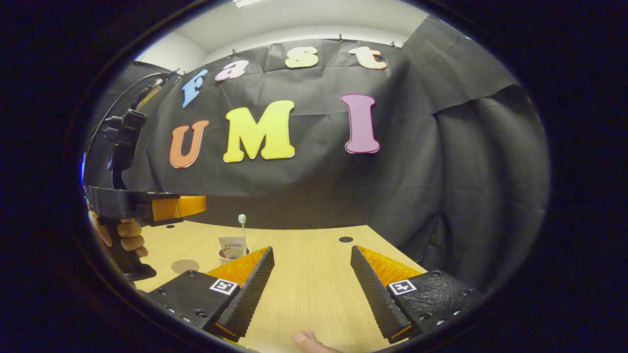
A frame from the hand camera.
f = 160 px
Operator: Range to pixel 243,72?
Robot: ~26.5 in
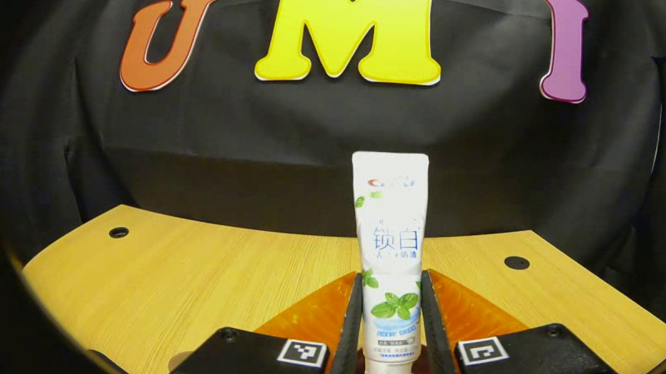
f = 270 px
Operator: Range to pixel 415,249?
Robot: ~4.4 in
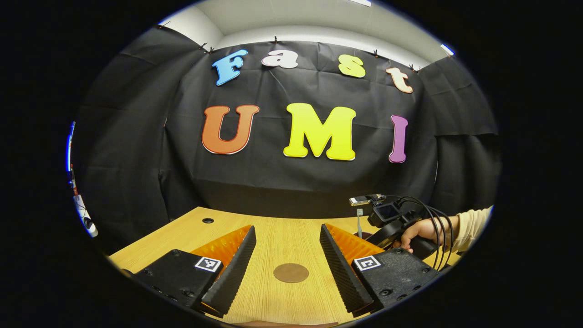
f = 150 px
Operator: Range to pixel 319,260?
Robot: ~13.2 in
